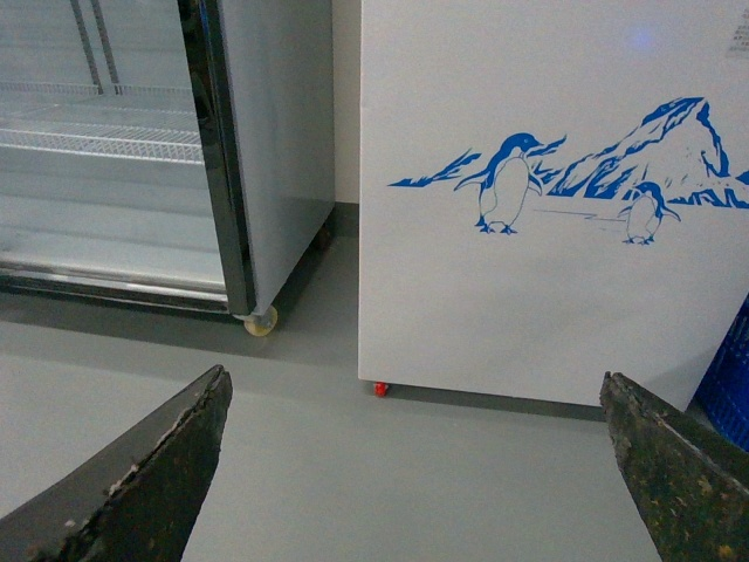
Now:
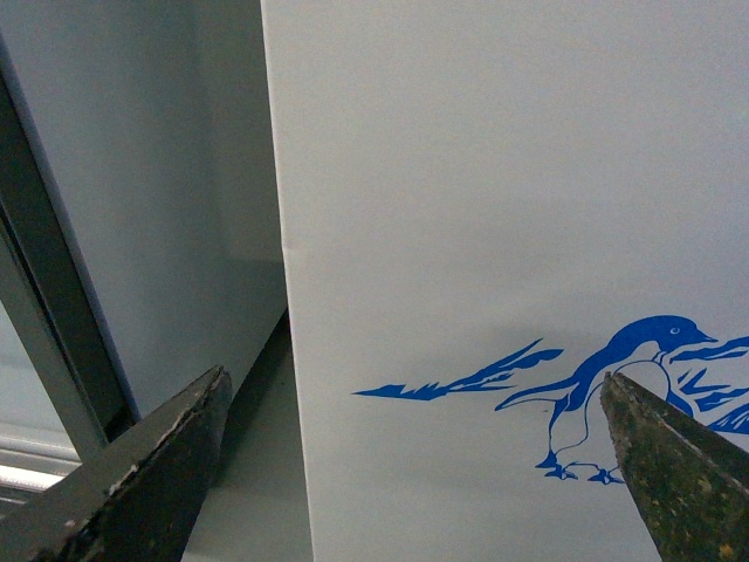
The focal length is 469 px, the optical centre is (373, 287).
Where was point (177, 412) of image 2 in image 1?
on the gripper
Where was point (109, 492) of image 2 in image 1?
on the gripper
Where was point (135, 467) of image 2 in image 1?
on the gripper
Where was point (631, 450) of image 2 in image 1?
on the gripper
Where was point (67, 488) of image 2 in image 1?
on the gripper
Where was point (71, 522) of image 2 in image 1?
on the gripper
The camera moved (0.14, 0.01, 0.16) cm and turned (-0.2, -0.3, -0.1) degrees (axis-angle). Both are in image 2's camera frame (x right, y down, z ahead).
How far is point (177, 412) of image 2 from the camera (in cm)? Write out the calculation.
Match in image 1: it moves with the camera, so can't triangulate
Depth ≈ 8.0 cm
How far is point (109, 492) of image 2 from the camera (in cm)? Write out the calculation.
Match in image 1: it moves with the camera, so can't triangulate
Depth ≈ 6.4 cm
